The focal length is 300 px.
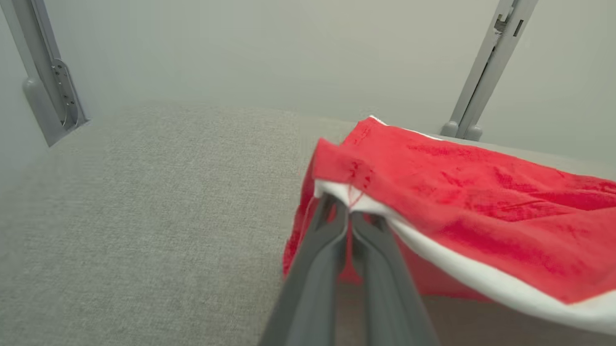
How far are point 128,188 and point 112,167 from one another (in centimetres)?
3.8

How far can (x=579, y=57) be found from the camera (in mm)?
612

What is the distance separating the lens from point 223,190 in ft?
0.890

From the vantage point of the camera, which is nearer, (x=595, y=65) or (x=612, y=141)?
(x=595, y=65)

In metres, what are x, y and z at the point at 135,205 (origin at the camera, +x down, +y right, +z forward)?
(0.026, -0.137, 0.253)

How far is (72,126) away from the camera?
2.476 feet

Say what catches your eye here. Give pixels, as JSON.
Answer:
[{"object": "garment", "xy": [499, 217]}]

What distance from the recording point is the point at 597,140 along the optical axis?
2.400ft

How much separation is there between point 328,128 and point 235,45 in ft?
1.403

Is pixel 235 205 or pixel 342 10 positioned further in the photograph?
pixel 342 10

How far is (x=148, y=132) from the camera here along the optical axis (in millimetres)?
342

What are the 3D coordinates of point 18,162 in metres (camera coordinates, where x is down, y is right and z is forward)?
(-0.022, -0.587, 0.645)

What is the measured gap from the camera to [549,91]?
66.9cm

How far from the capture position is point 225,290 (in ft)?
0.656

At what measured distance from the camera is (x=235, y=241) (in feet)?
0.757

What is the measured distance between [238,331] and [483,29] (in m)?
0.728

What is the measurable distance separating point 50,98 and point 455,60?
0.904m

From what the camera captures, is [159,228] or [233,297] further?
[159,228]
